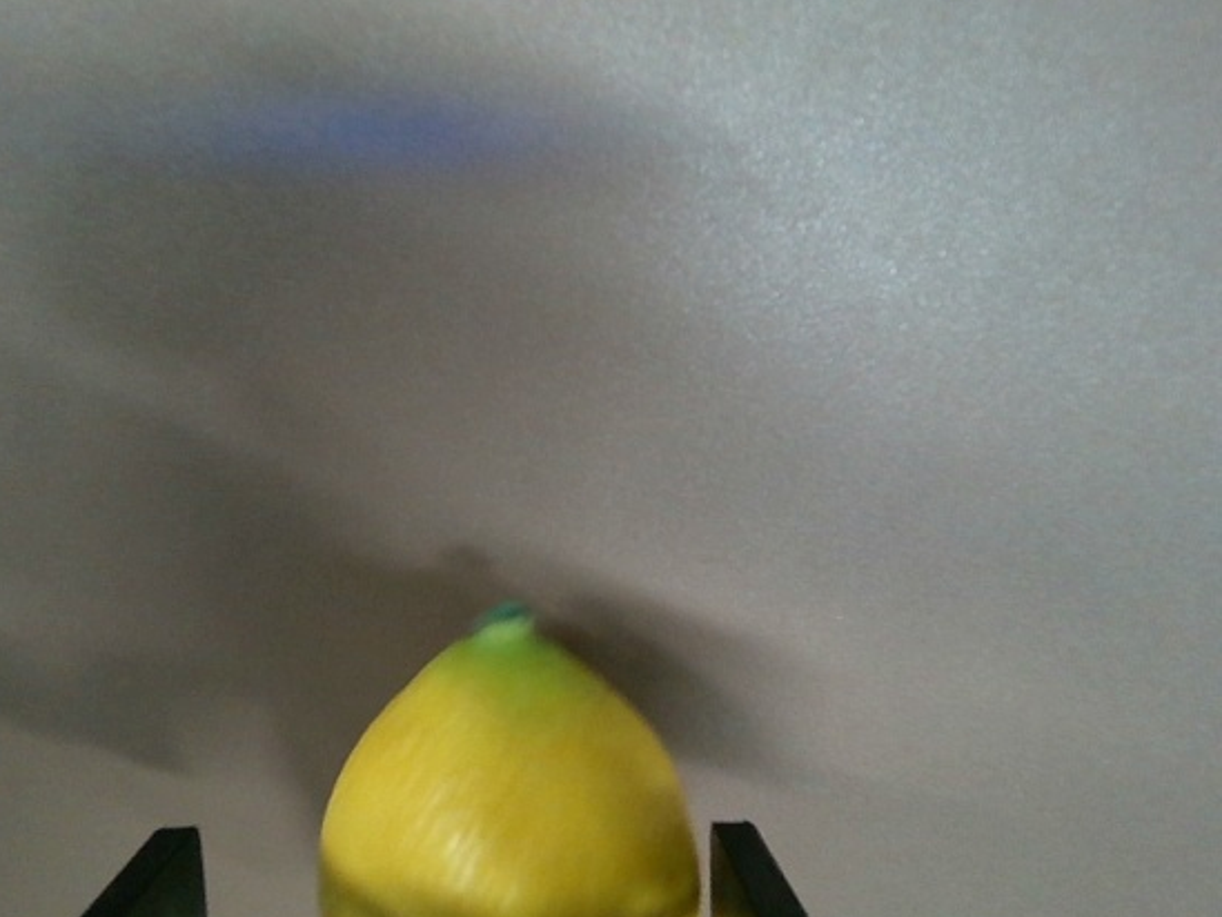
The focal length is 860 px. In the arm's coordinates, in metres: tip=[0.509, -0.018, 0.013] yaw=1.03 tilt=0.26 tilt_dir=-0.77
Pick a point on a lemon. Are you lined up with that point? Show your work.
Lemon: pixel (513, 853)
Going straight down, the gripper lands at: (458, 835)
Offset right in the image ≈ 0.012 m
Offset up in the image ≈ 0.025 m, ignoring height (the point only appears below the landing spot because of the viewpoint)
Image right, in the arm's axes = (cos(yaw), sin(yaw)) = (cos(1.03), sin(1.03)) = (0.515, 0.857)
Image up, in the arm's axes = (-sin(yaw), cos(yaw)) = (-0.857, 0.515)
Move = offset right · image right + offset up · image up = 0.012 · (0.515, 0.857) + 0.025 · (-0.857, 0.515) = (-0.015, 0.023) m
New position = tip + move = (0.509, -0.018) + (-0.015, 0.023) = (0.494, 0.005) m
Distance to move = √((-0.015)² + 0.023²) = 0.027 m
Lined up (within 0.02 m)? 0.027 ≥ 0.02, so no
